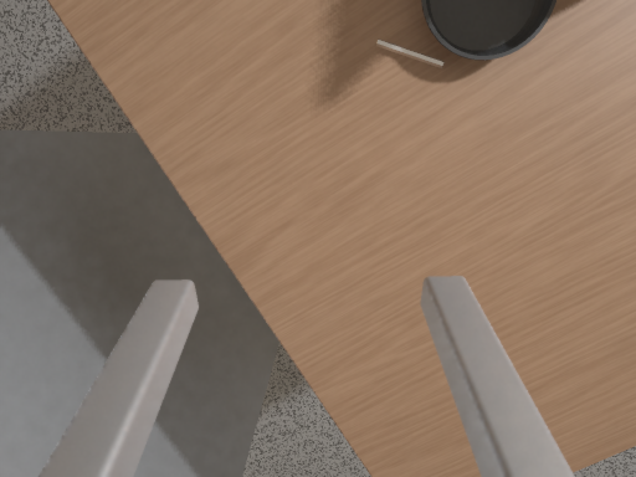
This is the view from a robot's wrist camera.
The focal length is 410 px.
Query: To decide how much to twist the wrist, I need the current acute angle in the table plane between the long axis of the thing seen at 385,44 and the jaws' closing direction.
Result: 19°
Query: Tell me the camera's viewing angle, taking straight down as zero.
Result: 14°
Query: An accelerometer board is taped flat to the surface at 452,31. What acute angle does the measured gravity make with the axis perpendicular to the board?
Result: 1°
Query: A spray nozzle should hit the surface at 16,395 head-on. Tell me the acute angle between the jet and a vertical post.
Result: 90°
